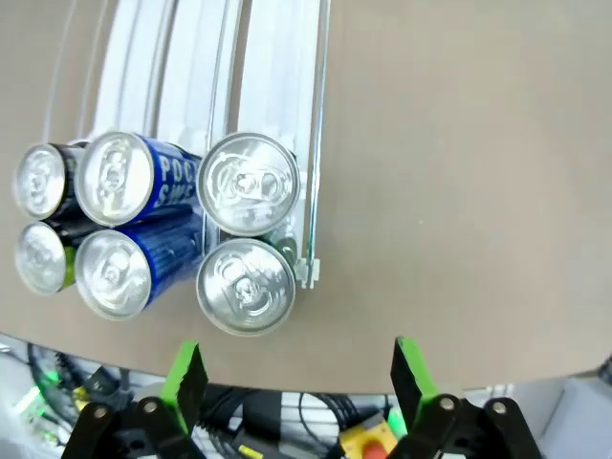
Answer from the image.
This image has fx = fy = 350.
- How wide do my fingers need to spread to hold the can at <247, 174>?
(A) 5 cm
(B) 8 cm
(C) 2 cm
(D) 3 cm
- (A)
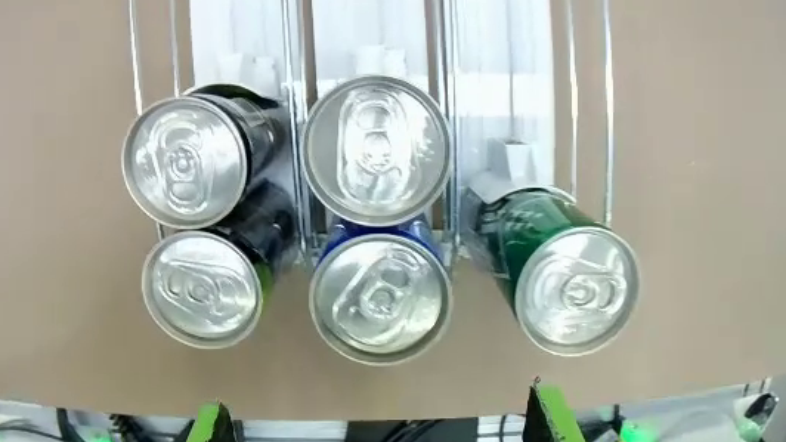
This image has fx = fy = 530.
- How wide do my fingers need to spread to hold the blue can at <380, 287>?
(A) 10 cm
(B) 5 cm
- (B)
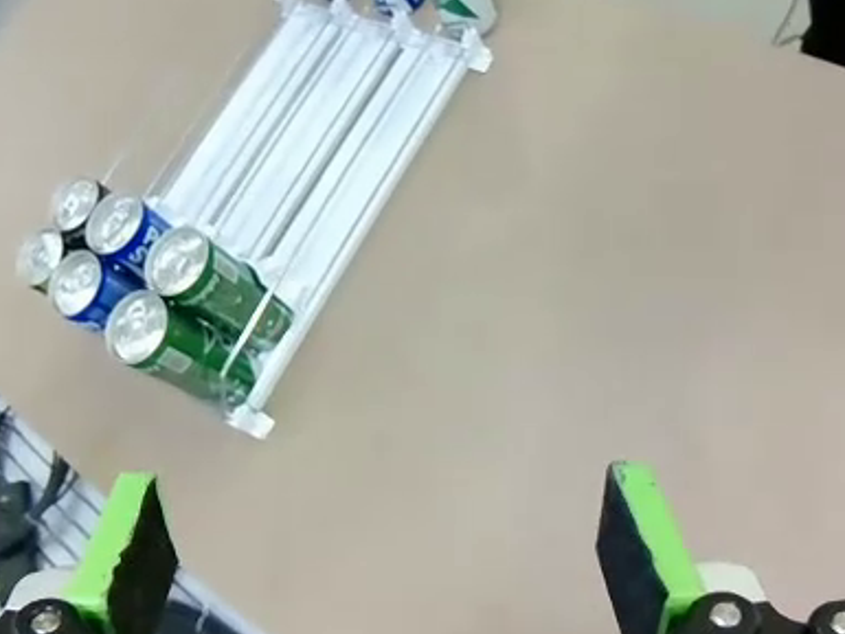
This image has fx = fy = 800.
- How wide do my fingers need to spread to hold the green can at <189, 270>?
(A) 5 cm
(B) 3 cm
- (A)
